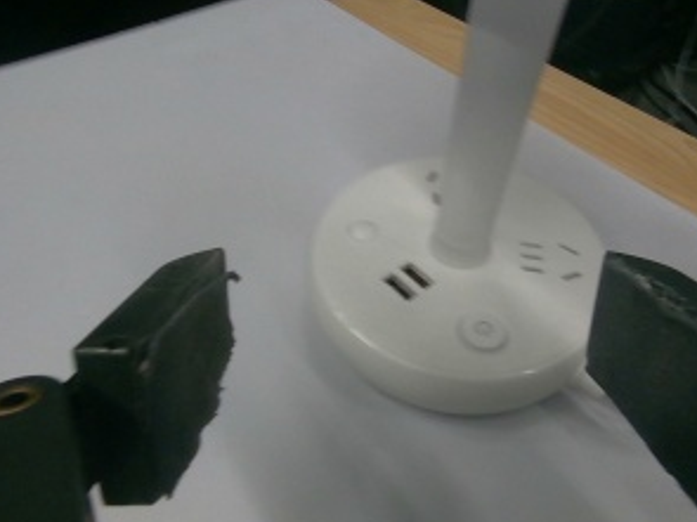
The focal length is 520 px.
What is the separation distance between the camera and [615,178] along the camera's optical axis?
274mm

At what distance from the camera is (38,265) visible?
0.235 meters

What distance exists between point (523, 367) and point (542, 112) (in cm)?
23.8

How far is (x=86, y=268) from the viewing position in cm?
23.4

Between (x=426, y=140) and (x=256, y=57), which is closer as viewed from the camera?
(x=426, y=140)

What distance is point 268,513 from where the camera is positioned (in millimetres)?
166

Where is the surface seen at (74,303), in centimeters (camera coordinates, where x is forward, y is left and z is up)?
(22.1, 11.7, -1.8)

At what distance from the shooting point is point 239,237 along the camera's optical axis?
24.6cm

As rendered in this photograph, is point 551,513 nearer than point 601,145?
Yes

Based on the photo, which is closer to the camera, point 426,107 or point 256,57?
point 426,107

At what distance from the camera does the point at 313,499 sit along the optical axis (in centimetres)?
16.9

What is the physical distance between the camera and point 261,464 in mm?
176

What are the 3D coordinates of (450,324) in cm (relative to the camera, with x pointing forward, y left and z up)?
(17.7, -3.5, -2.2)

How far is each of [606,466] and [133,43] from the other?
1.282ft

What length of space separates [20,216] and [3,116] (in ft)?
0.322

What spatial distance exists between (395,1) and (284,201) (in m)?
0.291

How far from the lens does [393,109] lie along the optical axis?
1.044 feet

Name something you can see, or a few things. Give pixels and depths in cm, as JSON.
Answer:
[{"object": "white stem", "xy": [497, 114], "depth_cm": 14.4}]
